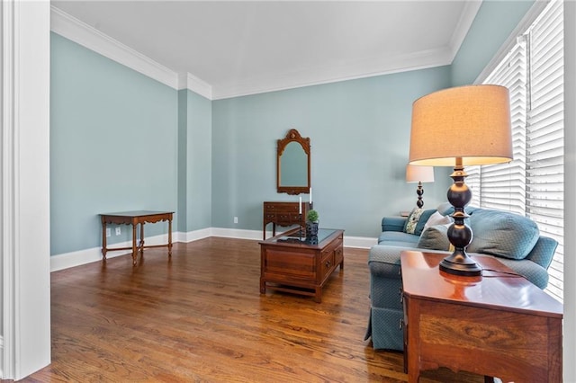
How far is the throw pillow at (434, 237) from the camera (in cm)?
168.6
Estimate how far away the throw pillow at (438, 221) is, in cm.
224.2
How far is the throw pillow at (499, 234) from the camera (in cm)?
138.6
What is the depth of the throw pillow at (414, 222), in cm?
302.3
